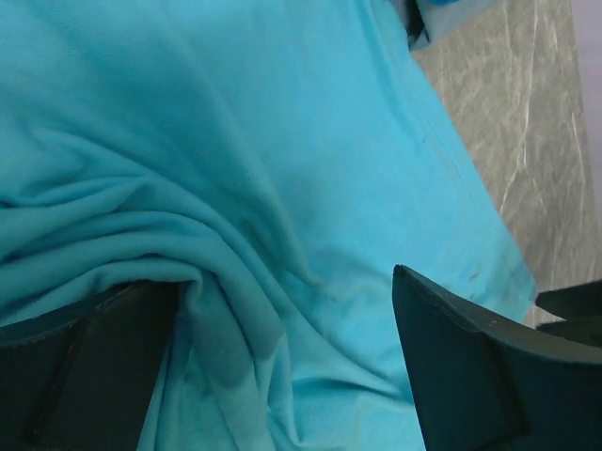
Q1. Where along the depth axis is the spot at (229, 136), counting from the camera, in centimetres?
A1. 15.9 cm

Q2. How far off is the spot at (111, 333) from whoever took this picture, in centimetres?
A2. 9.6 cm

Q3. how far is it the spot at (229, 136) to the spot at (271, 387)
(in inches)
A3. 4.6 in

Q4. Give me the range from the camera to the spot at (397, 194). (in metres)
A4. 0.240 m

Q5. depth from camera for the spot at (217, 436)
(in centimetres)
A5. 15.6 cm

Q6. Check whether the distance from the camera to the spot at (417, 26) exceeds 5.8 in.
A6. yep

